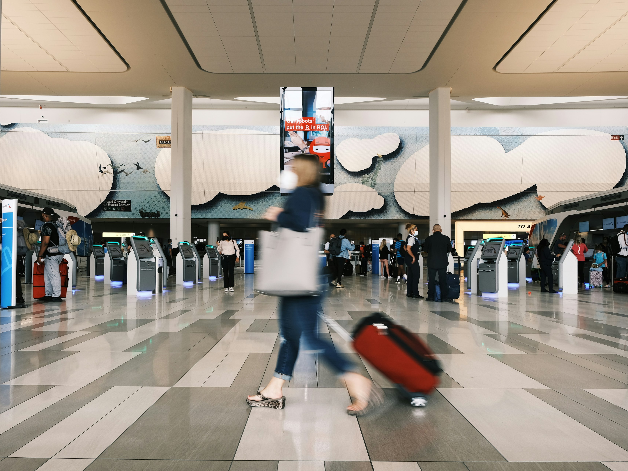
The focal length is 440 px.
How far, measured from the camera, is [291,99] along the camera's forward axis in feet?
50.5

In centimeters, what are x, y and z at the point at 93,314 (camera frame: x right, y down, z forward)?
(-323, 115, 643)

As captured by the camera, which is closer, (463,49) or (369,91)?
(463,49)

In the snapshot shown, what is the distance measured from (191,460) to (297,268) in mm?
1035

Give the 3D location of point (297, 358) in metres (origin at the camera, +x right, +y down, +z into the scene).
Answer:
(-0.10, 0.74, 2.66)

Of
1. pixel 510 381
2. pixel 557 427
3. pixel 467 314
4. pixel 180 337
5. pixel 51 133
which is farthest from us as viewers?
pixel 51 133

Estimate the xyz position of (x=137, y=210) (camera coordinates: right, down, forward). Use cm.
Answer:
(-1024, -147, 2557)

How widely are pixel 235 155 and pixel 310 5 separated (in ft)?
47.8

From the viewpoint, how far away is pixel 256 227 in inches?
1147

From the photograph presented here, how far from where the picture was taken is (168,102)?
2400 cm

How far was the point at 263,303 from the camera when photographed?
8012 mm

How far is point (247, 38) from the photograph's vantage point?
1322 centimetres

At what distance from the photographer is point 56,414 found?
241 cm

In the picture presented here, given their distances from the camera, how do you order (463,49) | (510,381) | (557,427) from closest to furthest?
(557,427) < (510,381) < (463,49)

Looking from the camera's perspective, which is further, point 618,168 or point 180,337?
point 618,168

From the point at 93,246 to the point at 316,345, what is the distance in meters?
17.0

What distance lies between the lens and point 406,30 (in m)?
12.8

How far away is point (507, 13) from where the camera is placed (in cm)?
1182

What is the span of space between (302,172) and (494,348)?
282cm

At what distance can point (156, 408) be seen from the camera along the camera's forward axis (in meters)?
2.54

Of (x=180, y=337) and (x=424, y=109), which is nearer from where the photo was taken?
(x=180, y=337)

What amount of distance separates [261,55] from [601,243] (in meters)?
12.2

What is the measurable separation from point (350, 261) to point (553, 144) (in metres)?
14.2
